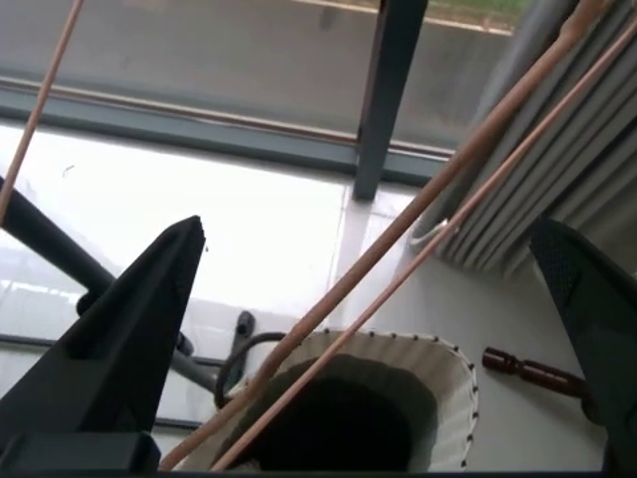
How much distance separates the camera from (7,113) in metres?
1.29

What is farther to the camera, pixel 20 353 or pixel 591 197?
pixel 20 353

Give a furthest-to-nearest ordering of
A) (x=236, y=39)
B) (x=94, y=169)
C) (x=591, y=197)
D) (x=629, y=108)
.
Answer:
(x=94, y=169) > (x=236, y=39) > (x=591, y=197) > (x=629, y=108)

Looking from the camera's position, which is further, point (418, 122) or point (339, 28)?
point (418, 122)

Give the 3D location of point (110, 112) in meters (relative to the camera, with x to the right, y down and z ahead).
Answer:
(-0.614, -0.376, 1.279)

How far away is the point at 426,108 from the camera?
1078 millimetres

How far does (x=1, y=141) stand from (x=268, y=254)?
2.876 feet

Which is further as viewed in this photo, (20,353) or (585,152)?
(20,353)

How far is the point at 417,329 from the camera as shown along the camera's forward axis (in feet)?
3.54

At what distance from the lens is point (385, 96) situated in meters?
0.89

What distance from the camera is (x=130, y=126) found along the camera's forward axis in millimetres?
1261

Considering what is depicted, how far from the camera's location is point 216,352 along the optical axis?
1061 millimetres

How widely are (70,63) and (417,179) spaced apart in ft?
3.37

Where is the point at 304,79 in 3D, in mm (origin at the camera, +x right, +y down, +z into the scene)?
(-35, -411, 1100)

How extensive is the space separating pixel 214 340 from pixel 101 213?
49.0 centimetres

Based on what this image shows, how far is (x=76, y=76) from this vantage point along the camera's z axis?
1.24 metres

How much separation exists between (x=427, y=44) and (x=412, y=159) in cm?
37.5

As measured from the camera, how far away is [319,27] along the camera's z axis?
962 mm

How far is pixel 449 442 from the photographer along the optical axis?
25.47 inches

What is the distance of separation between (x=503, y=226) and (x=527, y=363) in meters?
0.33

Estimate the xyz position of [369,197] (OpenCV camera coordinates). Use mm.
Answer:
(147, -121, 1229)

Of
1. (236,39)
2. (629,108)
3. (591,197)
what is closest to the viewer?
(629,108)

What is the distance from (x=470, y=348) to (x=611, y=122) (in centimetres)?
62.0
